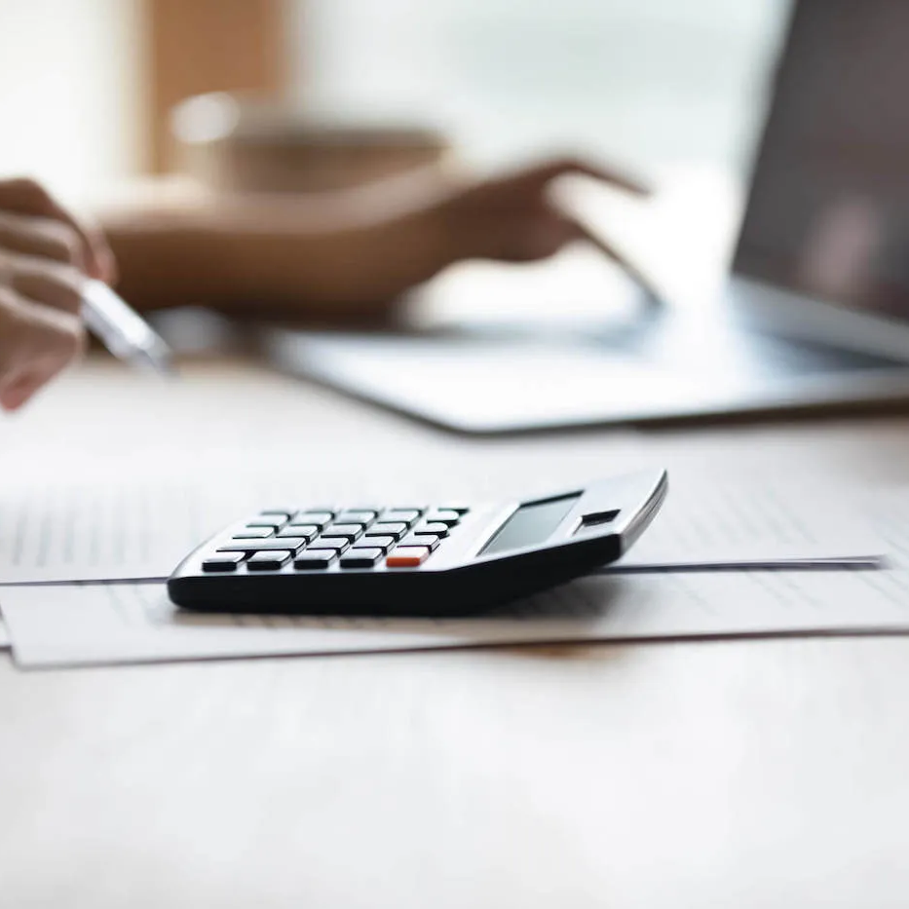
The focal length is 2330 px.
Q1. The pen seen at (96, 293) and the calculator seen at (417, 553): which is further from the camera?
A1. The pen.

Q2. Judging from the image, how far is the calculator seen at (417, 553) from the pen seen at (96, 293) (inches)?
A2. 11 inches.

